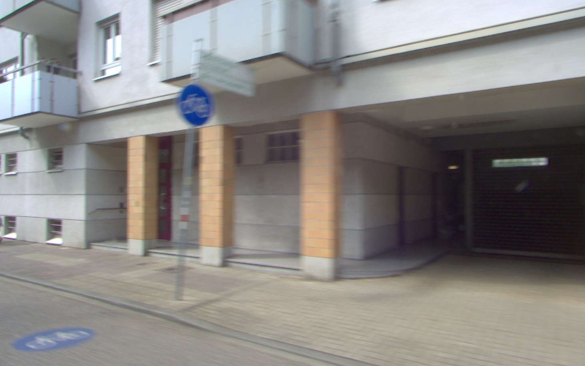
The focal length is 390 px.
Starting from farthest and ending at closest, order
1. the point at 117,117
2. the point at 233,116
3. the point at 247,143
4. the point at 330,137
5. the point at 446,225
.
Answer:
the point at 446,225 > the point at 117,117 > the point at 247,143 > the point at 233,116 > the point at 330,137

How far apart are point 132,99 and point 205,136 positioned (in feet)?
9.25

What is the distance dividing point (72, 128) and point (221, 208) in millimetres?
6259

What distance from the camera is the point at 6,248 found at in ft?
36.8

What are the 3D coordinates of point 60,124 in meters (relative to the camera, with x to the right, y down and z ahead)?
(-6.91, -1.68, 11.98)

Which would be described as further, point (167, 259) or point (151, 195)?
point (151, 195)

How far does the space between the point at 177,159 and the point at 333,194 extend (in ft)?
19.1

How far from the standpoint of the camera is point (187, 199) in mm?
10663

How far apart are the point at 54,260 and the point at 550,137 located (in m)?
12.7

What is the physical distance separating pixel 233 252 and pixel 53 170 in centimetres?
720

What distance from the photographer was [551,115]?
794cm

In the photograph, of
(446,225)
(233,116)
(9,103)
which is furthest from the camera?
(446,225)

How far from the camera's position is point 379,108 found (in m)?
6.44

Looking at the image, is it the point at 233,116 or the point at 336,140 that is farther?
the point at 233,116

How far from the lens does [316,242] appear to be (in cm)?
674

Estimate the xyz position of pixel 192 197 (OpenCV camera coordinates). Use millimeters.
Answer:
(-2651, 388, 10564)

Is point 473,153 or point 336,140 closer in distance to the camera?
point 336,140

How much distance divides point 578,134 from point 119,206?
12816 mm

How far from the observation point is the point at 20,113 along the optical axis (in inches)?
430

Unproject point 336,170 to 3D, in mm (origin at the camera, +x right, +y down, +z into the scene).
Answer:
(755, -203, 6722)

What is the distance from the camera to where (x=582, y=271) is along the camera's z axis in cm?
696

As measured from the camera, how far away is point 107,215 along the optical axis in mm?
11565

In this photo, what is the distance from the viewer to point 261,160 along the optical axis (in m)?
9.22
